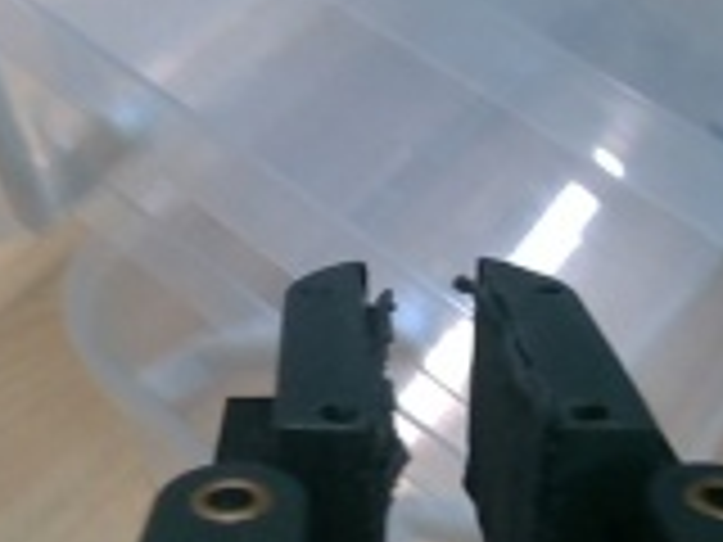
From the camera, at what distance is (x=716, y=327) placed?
1.194 ft

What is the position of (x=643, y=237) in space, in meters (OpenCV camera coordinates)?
(0.100, -0.012, 0.353)

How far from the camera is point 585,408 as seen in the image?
8.0cm

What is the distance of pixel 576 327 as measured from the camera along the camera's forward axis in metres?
0.094

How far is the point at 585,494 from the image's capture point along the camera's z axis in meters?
0.078

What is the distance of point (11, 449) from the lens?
32.1 cm

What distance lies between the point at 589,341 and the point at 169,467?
252mm

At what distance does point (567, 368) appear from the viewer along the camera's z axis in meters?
0.086

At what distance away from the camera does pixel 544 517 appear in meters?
0.079

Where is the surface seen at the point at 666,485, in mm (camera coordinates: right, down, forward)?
(23, 16, 74)

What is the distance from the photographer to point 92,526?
30.9cm

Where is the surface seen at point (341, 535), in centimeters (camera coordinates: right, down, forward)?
(-0.2, 2.2, 8.0)

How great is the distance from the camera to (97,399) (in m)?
0.333
